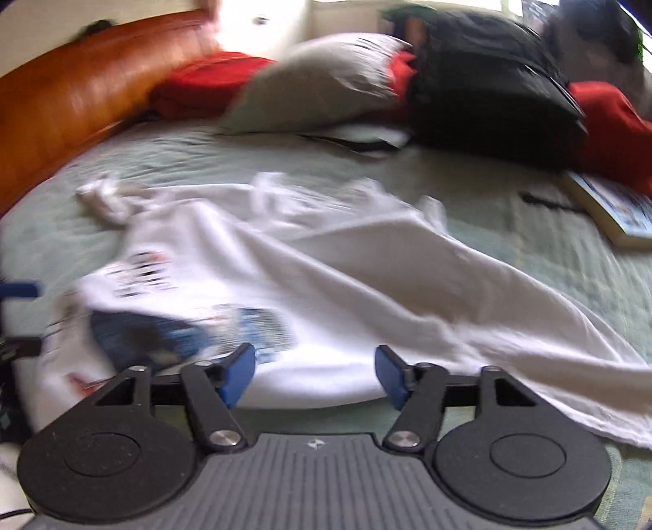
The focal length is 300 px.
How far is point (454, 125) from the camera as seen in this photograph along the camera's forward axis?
0.420 meters

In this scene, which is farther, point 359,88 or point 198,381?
point 359,88

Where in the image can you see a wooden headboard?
(73,97)

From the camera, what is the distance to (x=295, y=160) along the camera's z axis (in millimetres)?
496

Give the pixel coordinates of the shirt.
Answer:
[326, 265]

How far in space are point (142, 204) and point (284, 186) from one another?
22.3 centimetres

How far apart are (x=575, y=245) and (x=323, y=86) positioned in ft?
1.853

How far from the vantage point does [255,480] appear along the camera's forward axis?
0.045m

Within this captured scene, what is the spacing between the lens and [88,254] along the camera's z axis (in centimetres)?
35.6

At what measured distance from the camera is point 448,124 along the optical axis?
42.5 centimetres

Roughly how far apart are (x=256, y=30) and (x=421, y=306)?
7.454ft

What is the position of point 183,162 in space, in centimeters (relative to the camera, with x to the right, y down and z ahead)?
(-27.9, -25.0, 57.0)

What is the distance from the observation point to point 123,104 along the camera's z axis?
1.010 m

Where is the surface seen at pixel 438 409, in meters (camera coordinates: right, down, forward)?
(0.031, 0.033, 0.068)

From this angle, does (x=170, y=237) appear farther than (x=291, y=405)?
Yes

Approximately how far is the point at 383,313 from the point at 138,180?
57.5 centimetres

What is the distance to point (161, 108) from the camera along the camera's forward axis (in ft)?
3.136

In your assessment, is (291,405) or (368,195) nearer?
(291,405)

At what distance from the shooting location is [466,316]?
0.216 metres
